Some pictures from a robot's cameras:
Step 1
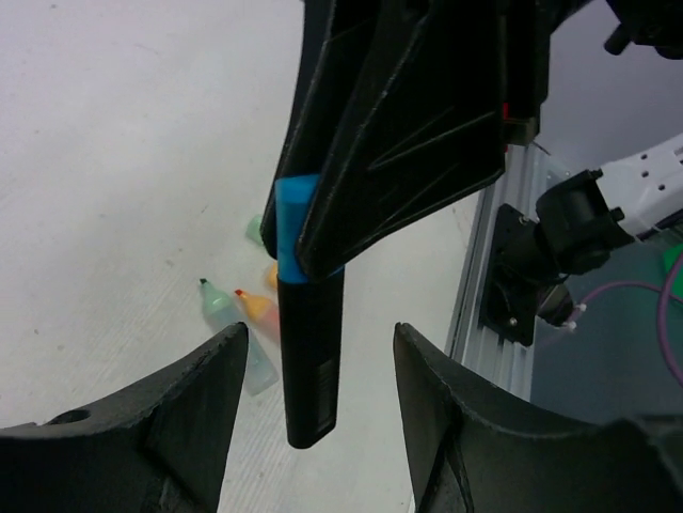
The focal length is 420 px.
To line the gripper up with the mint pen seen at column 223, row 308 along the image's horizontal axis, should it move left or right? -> left
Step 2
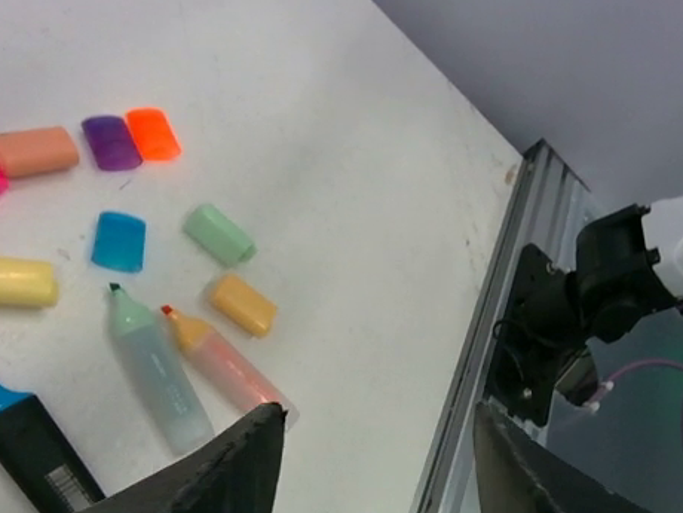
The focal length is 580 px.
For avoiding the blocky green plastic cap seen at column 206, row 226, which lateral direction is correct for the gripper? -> right
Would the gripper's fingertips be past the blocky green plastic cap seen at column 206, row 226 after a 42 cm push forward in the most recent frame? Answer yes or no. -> yes
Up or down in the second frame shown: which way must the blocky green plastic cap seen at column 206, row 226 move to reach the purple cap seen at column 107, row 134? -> up
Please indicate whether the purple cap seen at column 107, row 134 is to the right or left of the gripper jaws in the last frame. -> left
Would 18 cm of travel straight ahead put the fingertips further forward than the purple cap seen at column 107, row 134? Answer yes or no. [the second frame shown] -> no
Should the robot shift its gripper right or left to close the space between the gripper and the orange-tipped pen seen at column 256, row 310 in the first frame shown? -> left
